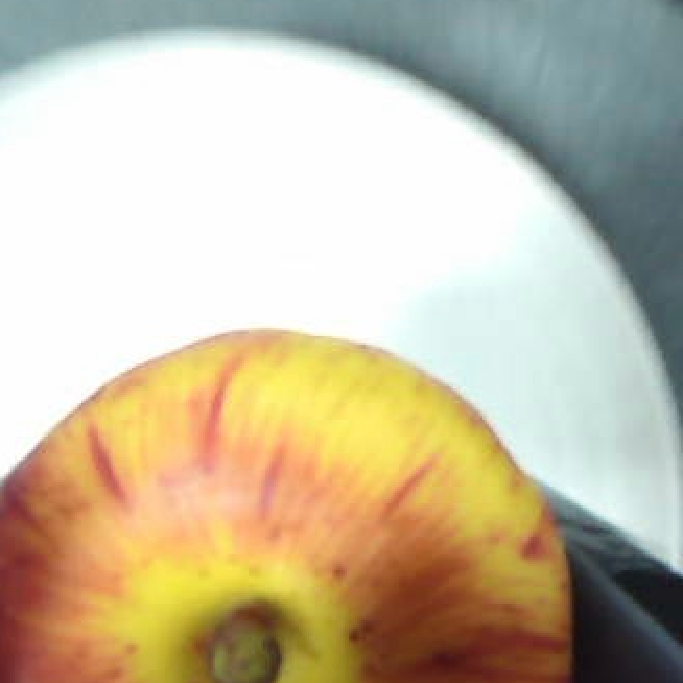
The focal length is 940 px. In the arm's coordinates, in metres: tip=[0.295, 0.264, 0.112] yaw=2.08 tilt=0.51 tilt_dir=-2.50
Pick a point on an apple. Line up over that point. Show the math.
Apple: at (274, 539)
Where the gripper would land: (264, 498)
Gap right in the picture ≈ 0.004 m
Gap up in the picture ≈ -0.001 m
Picture right, in the arm's axes = (cos(yaw), sin(yaw)) = (cos(2.08), sin(2.08)) = (-0.487, 0.873)
Picture up, in the arm's axes = (-sin(yaw), cos(yaw)) = (-0.873, -0.487)
Move = gap right × picture right + gap up × picture up = 0.004 × (-0.487, 0.873) + (-0.001) × (-0.873, -0.487) = (-0.001, 0.004) m
New position = tip + move = (0.295, 0.264) + (-0.001, 0.004) = (0.294, 0.268) m
Distance to move = √((-0.001)² + 0.004²) = 0.004 m
Lined up before the move (within 0.02 m)? 0.004 < 0.02, so yes
